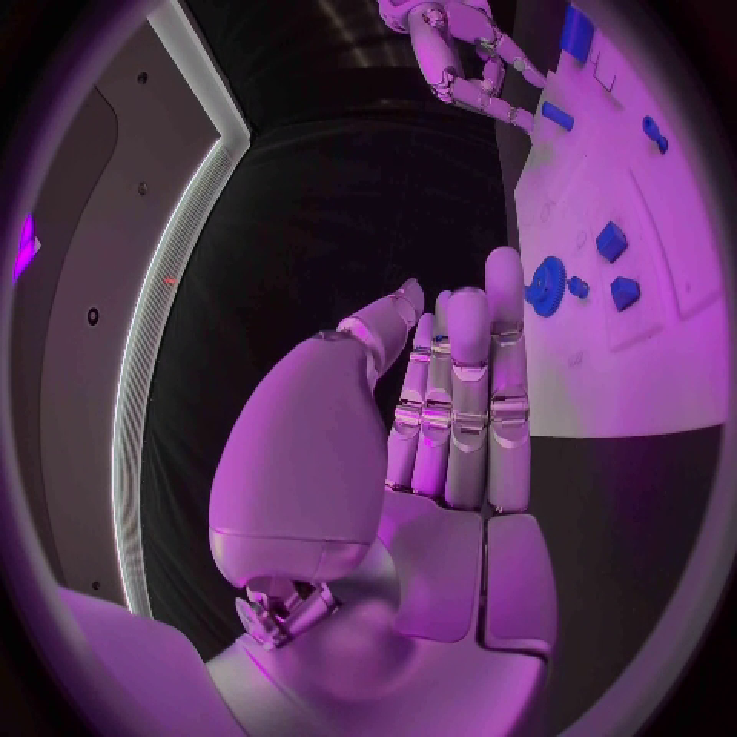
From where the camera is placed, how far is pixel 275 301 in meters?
0.738

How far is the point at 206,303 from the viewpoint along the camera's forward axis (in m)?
0.869

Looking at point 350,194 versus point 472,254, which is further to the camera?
point 350,194

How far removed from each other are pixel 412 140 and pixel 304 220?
1.863 ft

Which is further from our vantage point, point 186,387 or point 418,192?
point 186,387

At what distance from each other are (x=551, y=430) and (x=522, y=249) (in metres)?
0.259

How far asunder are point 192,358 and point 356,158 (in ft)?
3.629

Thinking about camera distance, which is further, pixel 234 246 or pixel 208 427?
pixel 234 246

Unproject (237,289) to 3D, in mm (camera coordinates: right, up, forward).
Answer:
(-611, 292, 813)

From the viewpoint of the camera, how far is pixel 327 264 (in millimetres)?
702

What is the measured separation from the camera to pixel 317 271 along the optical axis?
0.709 metres

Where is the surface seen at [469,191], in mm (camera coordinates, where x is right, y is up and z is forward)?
(362, 529, 618)

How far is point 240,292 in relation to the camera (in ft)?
2.637

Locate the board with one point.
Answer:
(614, 370)

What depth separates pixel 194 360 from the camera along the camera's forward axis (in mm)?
823

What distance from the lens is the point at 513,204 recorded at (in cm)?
33.1

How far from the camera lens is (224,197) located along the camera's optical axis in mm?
1056

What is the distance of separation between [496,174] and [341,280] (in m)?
0.739
